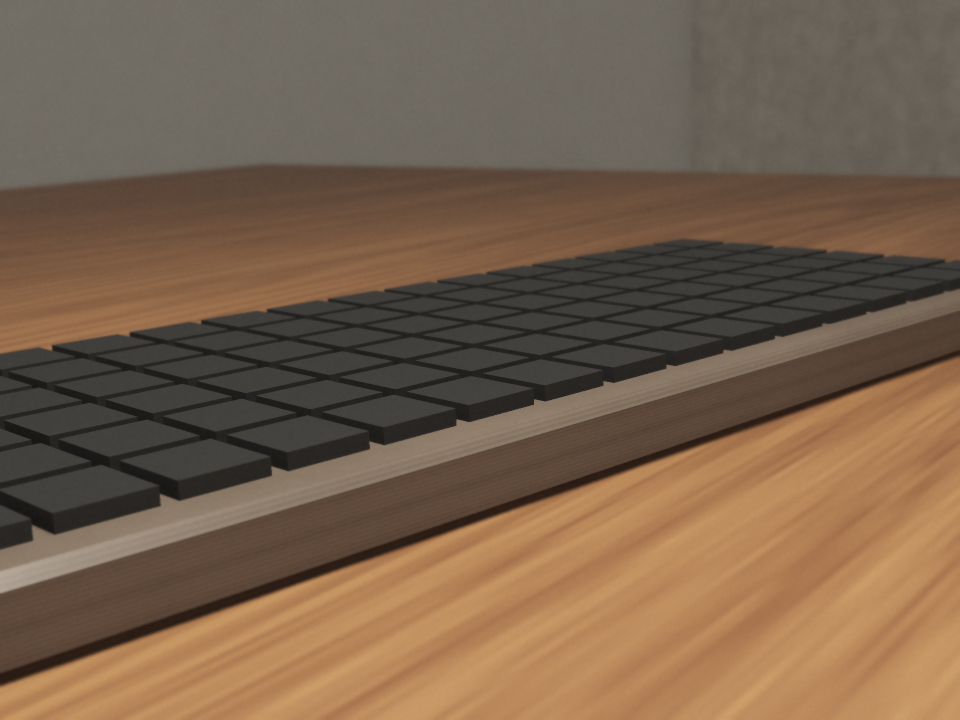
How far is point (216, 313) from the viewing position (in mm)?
431

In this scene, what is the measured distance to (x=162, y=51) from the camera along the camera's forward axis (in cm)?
364.1

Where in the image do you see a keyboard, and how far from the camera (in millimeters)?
(407, 416), 223 millimeters

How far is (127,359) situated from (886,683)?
172 millimetres

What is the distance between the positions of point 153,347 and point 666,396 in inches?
4.36

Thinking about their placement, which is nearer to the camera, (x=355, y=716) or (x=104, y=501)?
(x=355, y=716)

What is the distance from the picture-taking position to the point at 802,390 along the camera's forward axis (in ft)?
0.936

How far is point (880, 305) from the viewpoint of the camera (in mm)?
323

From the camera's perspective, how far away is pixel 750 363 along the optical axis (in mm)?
273

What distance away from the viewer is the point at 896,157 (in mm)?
3502

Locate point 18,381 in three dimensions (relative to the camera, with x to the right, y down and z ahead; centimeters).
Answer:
(-8.8, 0.4, 25.9)

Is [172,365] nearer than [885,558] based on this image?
No

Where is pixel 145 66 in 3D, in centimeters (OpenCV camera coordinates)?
(-89.7, -78.7, 363.0)

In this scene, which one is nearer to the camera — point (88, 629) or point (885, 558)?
point (88, 629)

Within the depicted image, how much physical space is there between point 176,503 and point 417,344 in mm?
100

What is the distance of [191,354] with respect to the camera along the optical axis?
0.280 metres

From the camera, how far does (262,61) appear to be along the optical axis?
3.756 metres
